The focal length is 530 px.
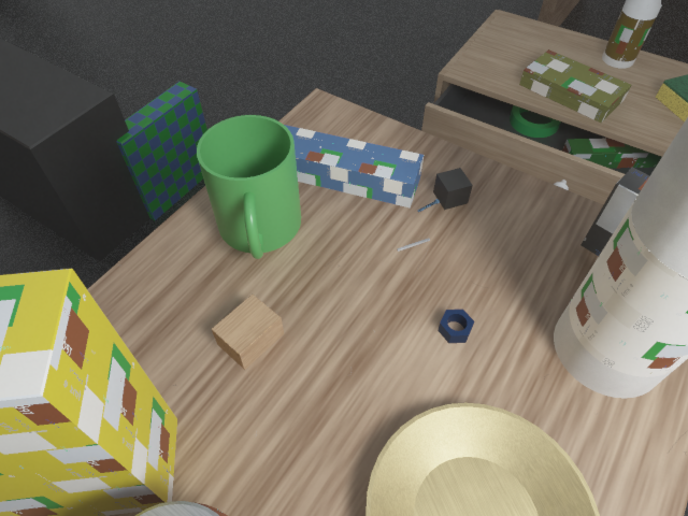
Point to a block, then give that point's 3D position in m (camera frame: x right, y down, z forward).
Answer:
(453,188), at (0.108, -0.069, 0.528)

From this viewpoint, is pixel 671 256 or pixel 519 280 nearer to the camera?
pixel 671 256

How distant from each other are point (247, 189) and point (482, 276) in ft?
0.750

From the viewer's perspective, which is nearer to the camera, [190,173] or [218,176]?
[218,176]

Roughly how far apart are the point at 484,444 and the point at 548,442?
0.147 ft

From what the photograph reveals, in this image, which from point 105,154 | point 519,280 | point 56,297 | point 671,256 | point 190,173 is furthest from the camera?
point 190,173

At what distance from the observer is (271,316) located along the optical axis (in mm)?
438

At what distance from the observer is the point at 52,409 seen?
22.4cm

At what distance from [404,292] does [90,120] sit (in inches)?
45.62

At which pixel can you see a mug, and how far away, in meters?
(268, 191), 0.453 meters

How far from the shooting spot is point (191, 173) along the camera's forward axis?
1725 mm

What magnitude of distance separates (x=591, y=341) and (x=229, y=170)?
35.4 cm

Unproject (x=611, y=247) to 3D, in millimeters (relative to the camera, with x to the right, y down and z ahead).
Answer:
(180, -7, 361)

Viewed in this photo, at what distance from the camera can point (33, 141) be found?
4.057 feet

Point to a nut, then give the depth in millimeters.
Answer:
(459, 318), 462 millimeters

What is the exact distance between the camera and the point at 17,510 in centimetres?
33.7

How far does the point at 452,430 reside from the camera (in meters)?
0.396

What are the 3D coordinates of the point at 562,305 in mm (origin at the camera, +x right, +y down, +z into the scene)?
(195, 43, 478)

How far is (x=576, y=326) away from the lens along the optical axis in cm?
41.1

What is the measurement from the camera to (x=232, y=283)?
1.615 feet
